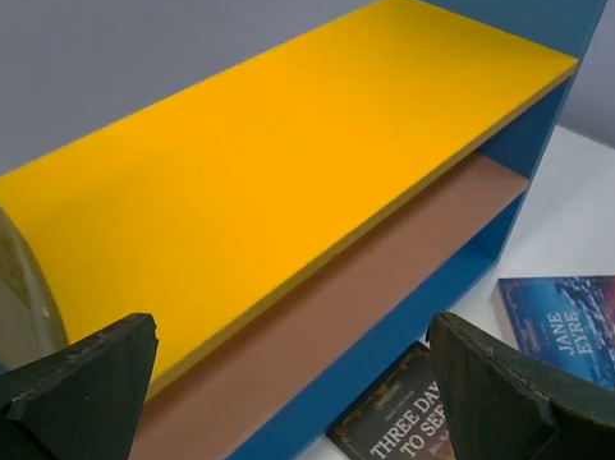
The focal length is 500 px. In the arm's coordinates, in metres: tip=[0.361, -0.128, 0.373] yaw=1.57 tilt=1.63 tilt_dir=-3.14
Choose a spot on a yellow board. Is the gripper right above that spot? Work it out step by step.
Yellow board: at (192, 210)
Spot straight below the gripper: (305, 440)
Error right in the picture ~ -0.069 m
Error up in the picture ~ 0.141 m
Picture right, in the arm's axes = (cos(yaw), sin(yaw)) = (cos(1.57), sin(1.57)) = (0.001, 1.000)
Picture up, in the arm's axes = (-sin(yaw), cos(yaw)) = (-1.000, 0.001)
Move = error right * picture right + error up * picture up = -0.069 * (0.001, 1.000) + 0.141 * (-1.000, 0.001) = (-0.141, -0.069) m
Goal = tip + move = (0.361, -0.128) + (-0.141, -0.069) = (0.220, -0.197) m
Distance to move = sqrt((-0.141)**2 + (-0.069)**2) = 0.157 m
Lined up (within 0.02 m)? 0.157 >= 0.02, so no
